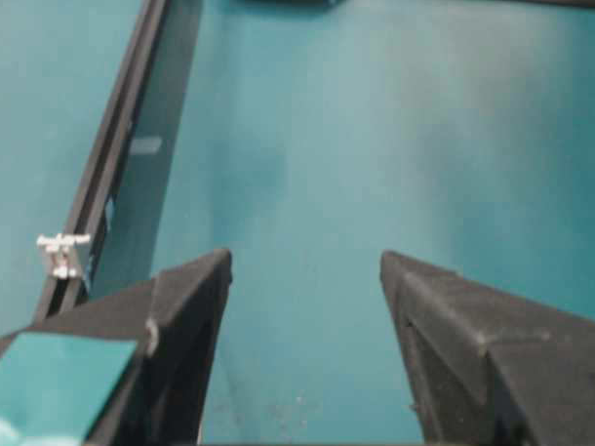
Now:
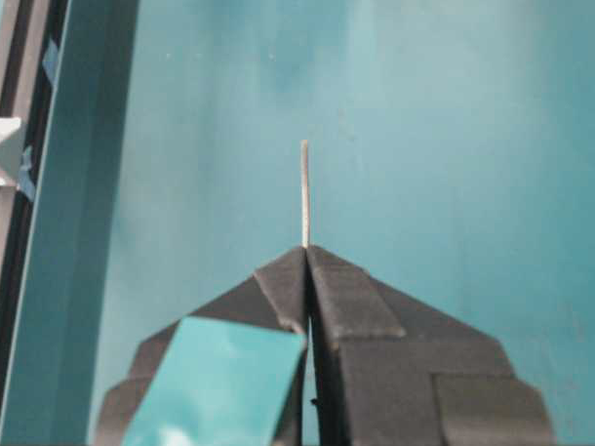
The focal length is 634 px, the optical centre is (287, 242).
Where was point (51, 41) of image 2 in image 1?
[110, 198]
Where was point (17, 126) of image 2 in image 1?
[87, 239]
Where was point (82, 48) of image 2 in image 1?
[127, 210]
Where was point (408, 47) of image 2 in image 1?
[354, 214]
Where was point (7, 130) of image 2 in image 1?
[80, 240]
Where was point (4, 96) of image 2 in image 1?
[78, 226]
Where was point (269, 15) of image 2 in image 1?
[258, 194]
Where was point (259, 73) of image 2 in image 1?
[251, 228]
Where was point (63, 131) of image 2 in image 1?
[110, 260]
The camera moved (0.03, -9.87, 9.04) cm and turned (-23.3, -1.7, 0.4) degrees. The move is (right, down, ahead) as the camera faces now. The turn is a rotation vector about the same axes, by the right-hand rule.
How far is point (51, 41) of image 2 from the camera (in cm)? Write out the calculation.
Match in image 1: (110, 198)
Lens distortion: small
Without the rotation = (110, 198) rotated by (23.3, 1.7, -0.4) degrees = (109, -82)
Parallax in y = -82 − 41 = -123 px
Pixels from centre = -82 − 242 = -324 px
Depth = (focal length × move down − pixels from centre × move ahead) / parallax = (634 × (-9.87) − (-324) × 9.04) / (-123) = (-6257.58 − (-2928.96)) / (-123) = -3328.62 / (-123) = 27.1 cm
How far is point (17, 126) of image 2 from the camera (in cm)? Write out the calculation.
Match in image 1: (87, 239)
Lens distortion: small
Without the rotation = (87, 239) rotated by (23.3, 1.7, -0.4) degrees = (90, -32)
Parallax in y = -32 − 126 = -158 px
Pixels from centre = -32 − 242 = -274 px
Depth = (focal length × move down − pixels from centre × move ahead) / parallax = (634 × (-9.87) − (-274) × 9.04) / (-158) = (-6257.58 − (-2476.96)) / (-158) = -3780.62 / (-158) = 23.9 cm
